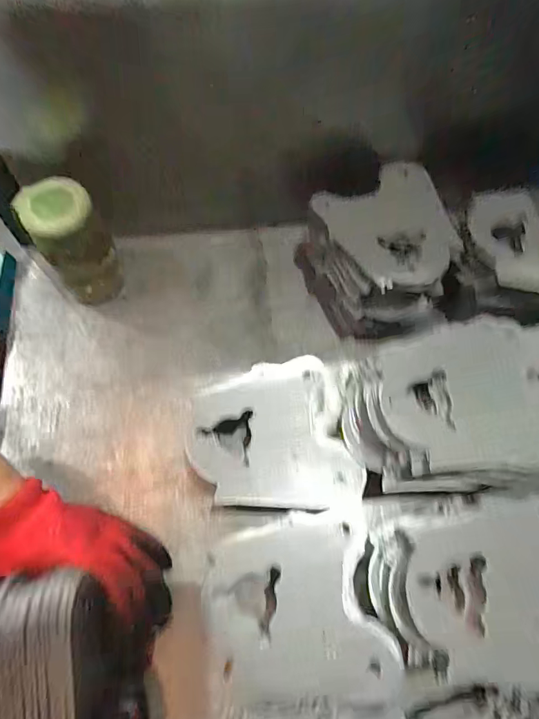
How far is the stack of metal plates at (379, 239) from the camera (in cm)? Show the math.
Edge pixels: (379, 170), (442, 318)
Actual size ≈ 17.2 cm
Size in pixels = √((442 - 379)² + (318 - 170)²) = 161 px
Focal length ≈ 450 px
Depth = focal length × actual size / size in pixels = 450 × 17.2 / 161 = 48.1 cm
